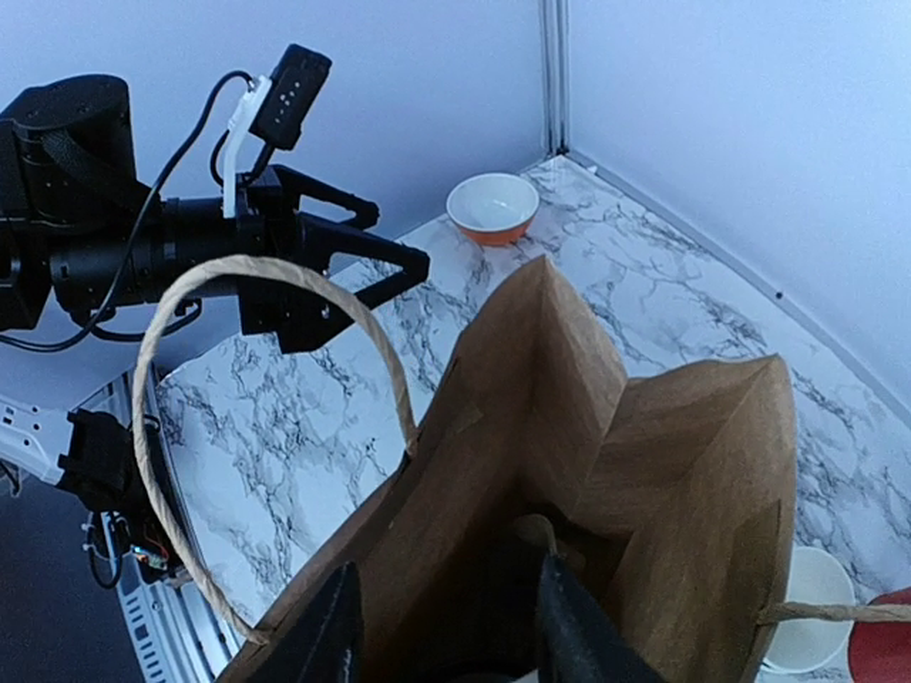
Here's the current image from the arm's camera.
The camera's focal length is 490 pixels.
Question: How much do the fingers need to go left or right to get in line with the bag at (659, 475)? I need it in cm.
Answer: Roughly 11.3 cm right.

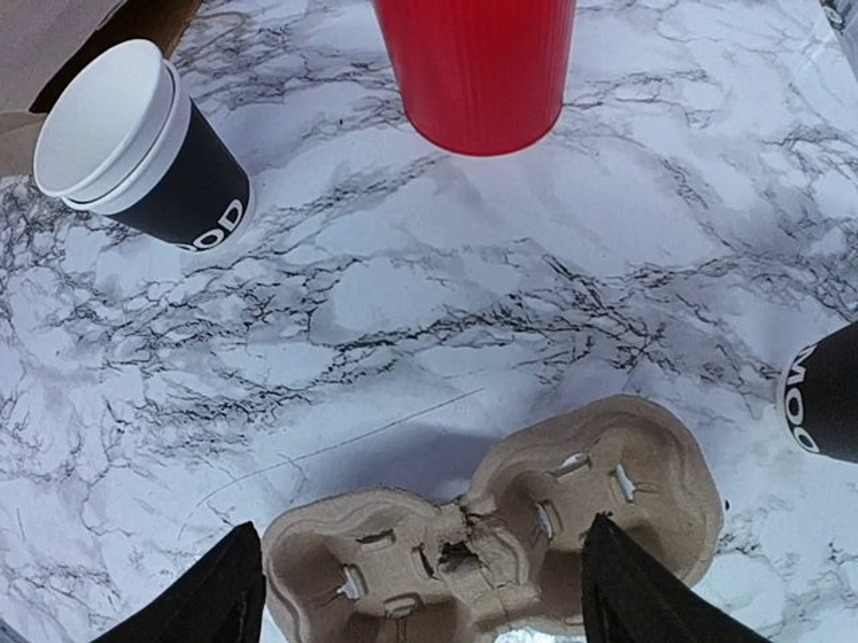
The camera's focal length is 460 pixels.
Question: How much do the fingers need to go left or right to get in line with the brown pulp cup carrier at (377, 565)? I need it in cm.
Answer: Roughly 2.2 cm left.

